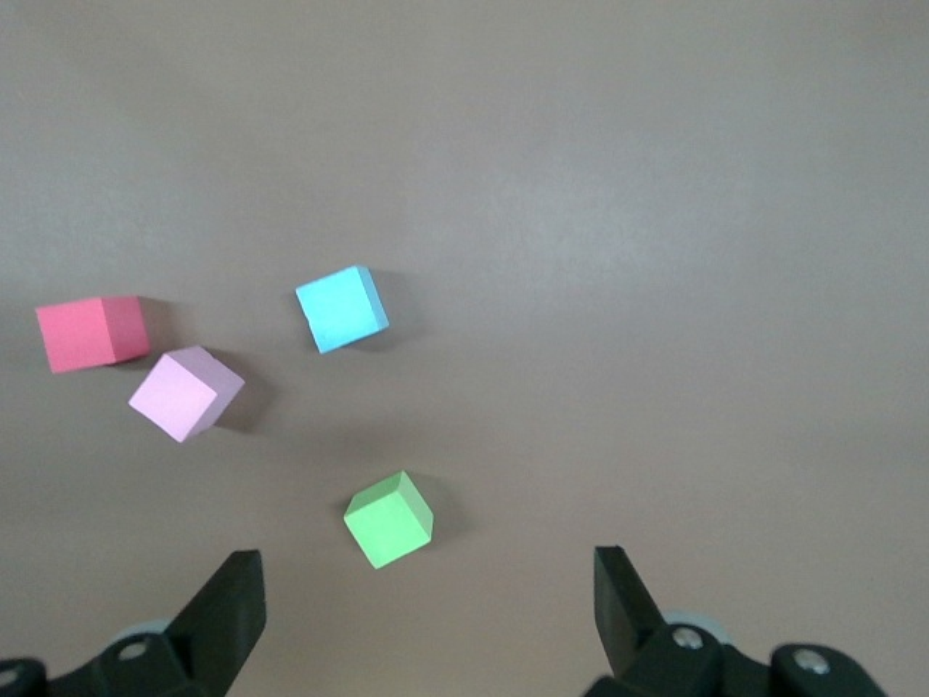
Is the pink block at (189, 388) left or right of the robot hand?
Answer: left
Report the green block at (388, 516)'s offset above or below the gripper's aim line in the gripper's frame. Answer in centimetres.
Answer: 13.4 cm down
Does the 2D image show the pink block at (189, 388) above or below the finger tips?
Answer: above
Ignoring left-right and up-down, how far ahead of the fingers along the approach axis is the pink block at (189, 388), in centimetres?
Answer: approx. 34.0 cm
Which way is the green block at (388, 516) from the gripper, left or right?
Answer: left
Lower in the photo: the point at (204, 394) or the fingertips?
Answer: the fingertips
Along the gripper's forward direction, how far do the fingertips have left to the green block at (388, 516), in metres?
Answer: approx. 0.343 m
